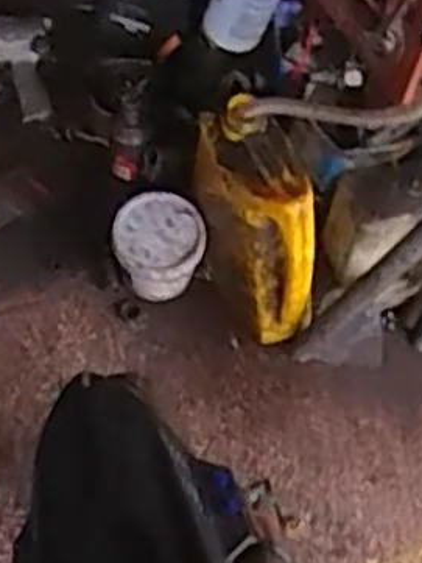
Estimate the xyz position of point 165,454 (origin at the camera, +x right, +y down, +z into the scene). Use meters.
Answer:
(-0.039, 0.148, 0.871)

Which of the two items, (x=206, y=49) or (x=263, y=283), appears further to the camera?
(x=206, y=49)

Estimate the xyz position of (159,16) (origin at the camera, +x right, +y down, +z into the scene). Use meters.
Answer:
(-0.076, -0.390, 1.479)

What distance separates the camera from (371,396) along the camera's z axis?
1.359 m

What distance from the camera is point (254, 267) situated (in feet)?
4.118

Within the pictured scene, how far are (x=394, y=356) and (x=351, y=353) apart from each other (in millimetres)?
58

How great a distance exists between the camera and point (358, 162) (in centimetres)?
132.6

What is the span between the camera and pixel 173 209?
1.335 meters

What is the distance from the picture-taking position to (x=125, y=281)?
1.390m

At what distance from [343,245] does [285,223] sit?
21.8 cm

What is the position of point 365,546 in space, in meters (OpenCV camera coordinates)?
(0.192, 0.331, 1.284)

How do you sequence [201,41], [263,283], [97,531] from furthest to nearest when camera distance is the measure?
[201,41] → [263,283] → [97,531]

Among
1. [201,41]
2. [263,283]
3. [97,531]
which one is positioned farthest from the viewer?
[201,41]

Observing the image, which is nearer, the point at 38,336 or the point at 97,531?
the point at 97,531

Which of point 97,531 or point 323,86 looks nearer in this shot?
point 97,531

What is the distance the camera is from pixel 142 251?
4.322 feet

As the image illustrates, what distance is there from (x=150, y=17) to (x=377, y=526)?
0.782 meters

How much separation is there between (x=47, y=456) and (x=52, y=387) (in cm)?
46.9

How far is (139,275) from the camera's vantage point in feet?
4.393

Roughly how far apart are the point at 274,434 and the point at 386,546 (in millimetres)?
196

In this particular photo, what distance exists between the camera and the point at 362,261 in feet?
4.445

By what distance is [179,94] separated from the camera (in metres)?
1.487

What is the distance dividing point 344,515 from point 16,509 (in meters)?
0.413
